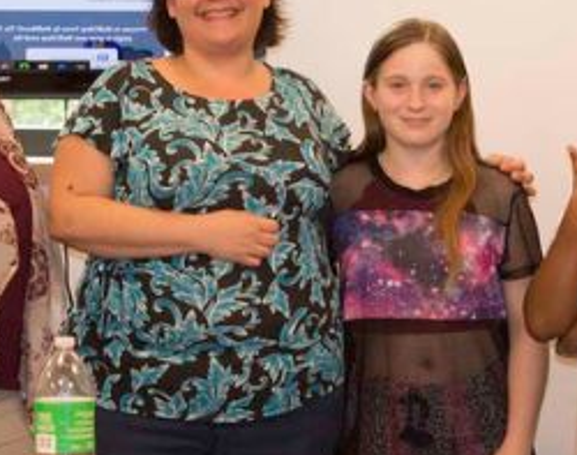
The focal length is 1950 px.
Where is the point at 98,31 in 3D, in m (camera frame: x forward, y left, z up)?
(4.93, 0.48, 0.50)

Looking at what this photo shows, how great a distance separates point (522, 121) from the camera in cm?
499

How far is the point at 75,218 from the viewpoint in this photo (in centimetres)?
361

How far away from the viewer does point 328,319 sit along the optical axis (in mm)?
3707

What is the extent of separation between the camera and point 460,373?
3765mm

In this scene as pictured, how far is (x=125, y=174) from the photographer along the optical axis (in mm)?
3690

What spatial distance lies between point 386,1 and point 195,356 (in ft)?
5.47

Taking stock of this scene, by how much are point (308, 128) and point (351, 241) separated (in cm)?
24

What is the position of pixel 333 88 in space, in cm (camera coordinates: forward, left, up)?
(504, -12, 36)

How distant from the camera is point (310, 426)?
3.68 m

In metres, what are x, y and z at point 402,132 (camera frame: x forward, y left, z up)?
(3.82, -0.22, 0.19)

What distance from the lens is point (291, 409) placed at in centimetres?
366

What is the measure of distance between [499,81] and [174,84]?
4.85 ft

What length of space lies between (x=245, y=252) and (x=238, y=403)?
0.95 ft

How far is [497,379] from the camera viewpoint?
3793 mm

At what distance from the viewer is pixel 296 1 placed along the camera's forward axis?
5.02 meters

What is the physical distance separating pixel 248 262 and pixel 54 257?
558mm

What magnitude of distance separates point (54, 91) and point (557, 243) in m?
1.60
